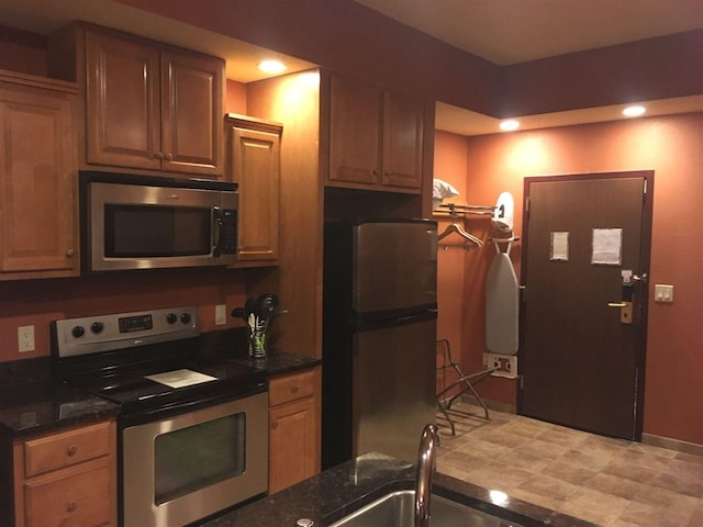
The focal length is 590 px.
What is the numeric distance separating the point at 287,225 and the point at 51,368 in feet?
4.47

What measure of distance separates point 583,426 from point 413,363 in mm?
1902

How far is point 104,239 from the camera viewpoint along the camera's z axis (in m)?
2.50

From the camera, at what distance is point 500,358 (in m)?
4.98

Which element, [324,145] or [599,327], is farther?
[599,327]

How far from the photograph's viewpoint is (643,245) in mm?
4277

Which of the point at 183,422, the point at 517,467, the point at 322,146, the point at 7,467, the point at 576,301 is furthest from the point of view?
the point at 576,301

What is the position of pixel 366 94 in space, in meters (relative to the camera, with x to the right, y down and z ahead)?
(0.08, -0.96, 3.35)

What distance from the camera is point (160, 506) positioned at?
2424 mm

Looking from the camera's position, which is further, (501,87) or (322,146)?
(501,87)

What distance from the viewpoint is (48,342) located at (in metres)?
2.65

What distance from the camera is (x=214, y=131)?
290 cm

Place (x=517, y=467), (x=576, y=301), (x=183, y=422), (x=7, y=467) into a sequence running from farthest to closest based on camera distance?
1. (x=576, y=301)
2. (x=517, y=467)
3. (x=183, y=422)
4. (x=7, y=467)

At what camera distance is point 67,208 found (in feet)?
8.02

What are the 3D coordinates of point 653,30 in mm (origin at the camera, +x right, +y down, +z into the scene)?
(1819, -1409, 3557)

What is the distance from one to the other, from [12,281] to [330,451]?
185cm

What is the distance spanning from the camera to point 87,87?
245 cm

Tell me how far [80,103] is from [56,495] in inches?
60.4

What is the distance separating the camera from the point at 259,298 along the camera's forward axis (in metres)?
3.18

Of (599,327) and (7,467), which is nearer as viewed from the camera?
(7,467)

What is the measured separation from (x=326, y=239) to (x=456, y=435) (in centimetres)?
206

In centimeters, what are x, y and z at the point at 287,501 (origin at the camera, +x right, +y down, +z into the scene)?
(-16, 58, 143)

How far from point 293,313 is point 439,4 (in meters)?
1.87
